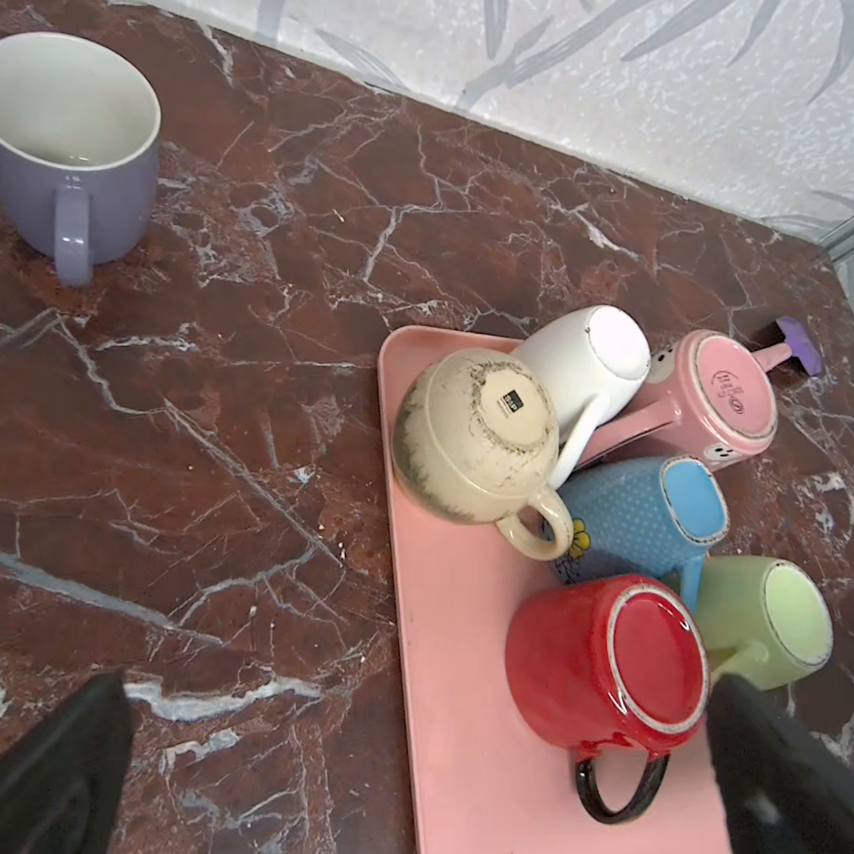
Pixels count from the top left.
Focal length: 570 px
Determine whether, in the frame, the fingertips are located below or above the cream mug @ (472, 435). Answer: below
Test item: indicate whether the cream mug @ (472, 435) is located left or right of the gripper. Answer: right
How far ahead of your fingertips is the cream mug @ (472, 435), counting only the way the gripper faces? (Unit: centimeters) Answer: 21.0 cm
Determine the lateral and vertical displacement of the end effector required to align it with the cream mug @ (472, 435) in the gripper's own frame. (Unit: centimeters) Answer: right by 3.0 cm; down by 7.8 cm
